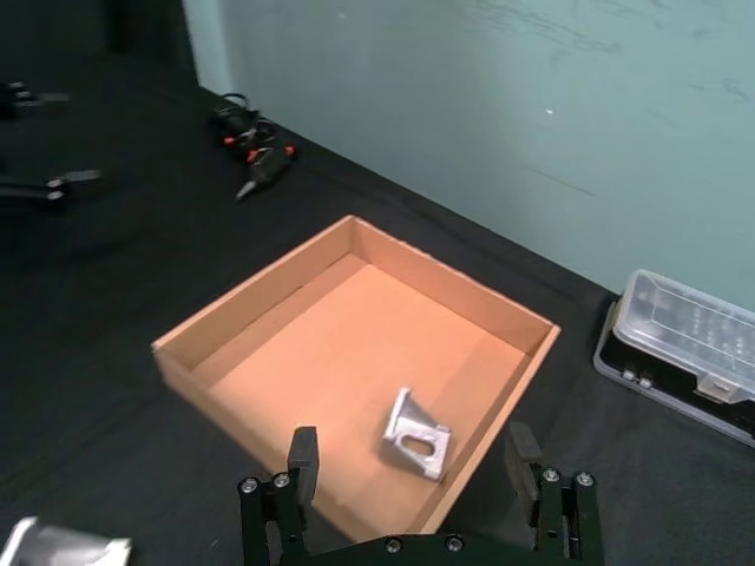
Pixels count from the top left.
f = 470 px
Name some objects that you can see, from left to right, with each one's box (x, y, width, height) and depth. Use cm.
- shallow cardboard box: [153, 217, 406, 324]; 36.0 cm
- silver metal bracket: [383, 387, 68, 94]; 29.2 cm
- clear plastic case: [612, 270, 143, 133]; 34.2 cm

